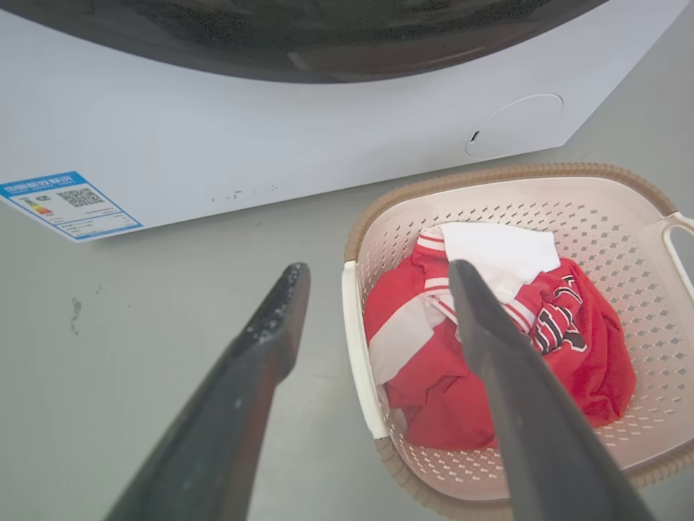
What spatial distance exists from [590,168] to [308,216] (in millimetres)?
312

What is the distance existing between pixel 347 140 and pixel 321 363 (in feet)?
0.78

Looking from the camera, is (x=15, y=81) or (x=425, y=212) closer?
(x=15, y=81)

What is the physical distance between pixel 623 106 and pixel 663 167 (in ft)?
0.40

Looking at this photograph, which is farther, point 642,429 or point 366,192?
point 366,192

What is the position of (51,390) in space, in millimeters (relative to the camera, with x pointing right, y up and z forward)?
(-307, -136, 398)

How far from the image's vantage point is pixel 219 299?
423 mm

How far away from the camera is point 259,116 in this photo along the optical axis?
296 mm

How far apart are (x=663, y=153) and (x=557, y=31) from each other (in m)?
0.38

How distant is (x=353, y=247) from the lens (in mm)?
268

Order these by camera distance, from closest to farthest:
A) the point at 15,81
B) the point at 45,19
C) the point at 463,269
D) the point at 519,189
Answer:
the point at 463,269 → the point at 45,19 → the point at 15,81 → the point at 519,189

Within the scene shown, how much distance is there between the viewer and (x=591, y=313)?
34.8 cm

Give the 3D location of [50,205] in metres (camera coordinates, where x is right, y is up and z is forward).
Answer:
(-0.271, 0.050, 0.347)

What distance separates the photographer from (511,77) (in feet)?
1.00

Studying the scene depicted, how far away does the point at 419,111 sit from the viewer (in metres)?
0.33

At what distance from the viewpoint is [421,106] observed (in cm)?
32.0

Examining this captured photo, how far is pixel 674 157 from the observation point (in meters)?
0.47

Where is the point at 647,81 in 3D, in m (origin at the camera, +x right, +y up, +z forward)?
(0.513, 0.308, 0.528)

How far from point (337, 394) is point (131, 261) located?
0.28m

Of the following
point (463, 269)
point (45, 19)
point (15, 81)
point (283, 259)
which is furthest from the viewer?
point (283, 259)

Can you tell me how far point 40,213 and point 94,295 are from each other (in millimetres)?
113

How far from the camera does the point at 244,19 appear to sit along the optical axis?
7.21 inches
